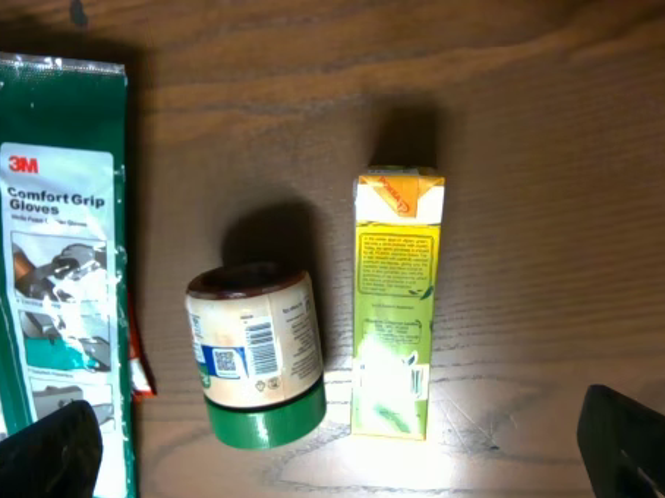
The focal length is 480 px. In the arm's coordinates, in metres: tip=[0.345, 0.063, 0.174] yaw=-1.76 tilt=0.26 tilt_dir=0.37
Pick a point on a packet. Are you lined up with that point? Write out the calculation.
Packet: at (2, 123)
Spot straight below the gripper: (369, 281)
Offset right in the picture ≈ -0.193 m
Offset up in the picture ≈ 0.073 m
Picture right, in the arm's axes = (cos(yaw), sin(yaw)) = (cos(-1.76), sin(-1.76)) = (-0.188, -0.982)
Picture up, in the arm's axes = (-sin(yaw), cos(yaw)) = (0.982, -0.188)
Move = offset right · picture right + offset up · picture up = -0.193 · (-0.188, -0.982) + 0.073 · (0.982, -0.188) = (0.108, 0.176) m
New position = tip + move = (0.345, 0.063) + (0.108, 0.176) = (0.453, 0.239) m
Distance to move = √(0.108² + 0.176²) = 0.206 m
Lined up (within 0.02 m)? 0.206 ≥ 0.02, so no
